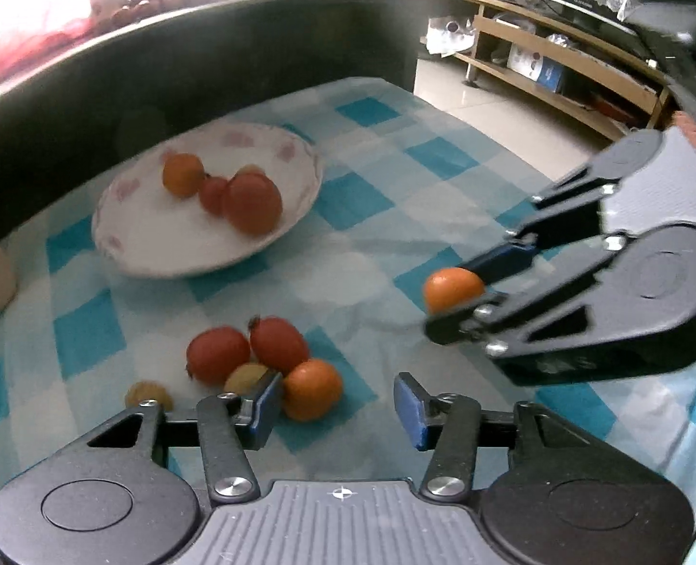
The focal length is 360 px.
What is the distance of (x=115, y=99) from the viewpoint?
261mm

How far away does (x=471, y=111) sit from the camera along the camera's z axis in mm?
1103

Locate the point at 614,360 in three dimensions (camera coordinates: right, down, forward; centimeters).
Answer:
(7.5, 2.1, 7.9)

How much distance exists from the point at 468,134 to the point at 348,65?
181 mm

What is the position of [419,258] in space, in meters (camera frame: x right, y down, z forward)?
(0.049, -0.017, 0.246)

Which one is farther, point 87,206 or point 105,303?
point 87,206

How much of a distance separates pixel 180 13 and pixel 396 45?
293 millimetres

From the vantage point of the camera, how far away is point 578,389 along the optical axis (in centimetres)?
18.5

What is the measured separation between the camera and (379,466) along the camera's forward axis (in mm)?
161

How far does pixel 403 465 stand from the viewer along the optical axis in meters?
0.161

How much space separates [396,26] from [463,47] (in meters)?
1.035

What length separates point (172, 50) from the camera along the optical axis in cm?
26.3

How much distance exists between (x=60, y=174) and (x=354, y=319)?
330 millimetres

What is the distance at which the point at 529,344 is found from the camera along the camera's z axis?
0.104 meters

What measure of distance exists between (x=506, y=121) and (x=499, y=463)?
1215 millimetres

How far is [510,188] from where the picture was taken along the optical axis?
0.300 metres

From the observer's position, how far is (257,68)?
33.8 cm

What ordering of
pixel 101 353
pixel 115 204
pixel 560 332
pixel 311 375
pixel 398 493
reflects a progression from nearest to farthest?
pixel 398 493 < pixel 560 332 < pixel 311 375 < pixel 101 353 < pixel 115 204

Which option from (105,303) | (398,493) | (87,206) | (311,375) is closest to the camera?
(398,493)

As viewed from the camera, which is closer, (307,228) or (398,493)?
(398,493)

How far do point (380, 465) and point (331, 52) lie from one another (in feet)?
1.413

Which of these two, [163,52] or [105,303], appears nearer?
[105,303]

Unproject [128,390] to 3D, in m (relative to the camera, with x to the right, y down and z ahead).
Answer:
(-0.129, 0.062, 0.177)
